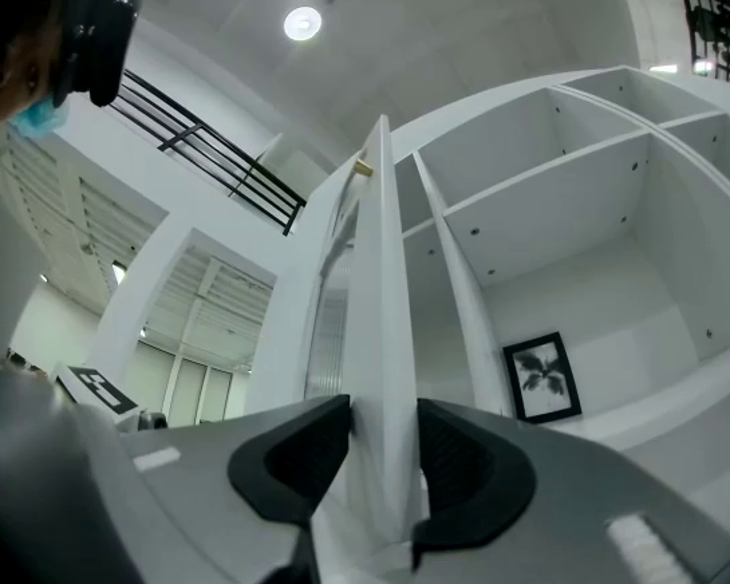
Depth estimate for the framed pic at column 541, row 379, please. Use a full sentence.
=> The framed pic at column 541, row 379 has a depth from the camera of 25.8 centimetres.
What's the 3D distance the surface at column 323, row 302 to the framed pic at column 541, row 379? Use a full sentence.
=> As the crow flies, the surface at column 323, row 302 to the framed pic at column 541, row 379 is 42.1 centimetres.
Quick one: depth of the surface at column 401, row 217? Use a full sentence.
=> The image puts the surface at column 401, row 217 at a depth of 62.9 centimetres.
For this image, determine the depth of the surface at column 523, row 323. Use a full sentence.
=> In camera coordinates, the surface at column 523, row 323 has a depth of 32.8 centimetres.
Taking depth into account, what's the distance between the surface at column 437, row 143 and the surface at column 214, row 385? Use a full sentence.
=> The estimated distance from the surface at column 214, row 385 to the surface at column 437, row 143 is 689.1 centimetres.
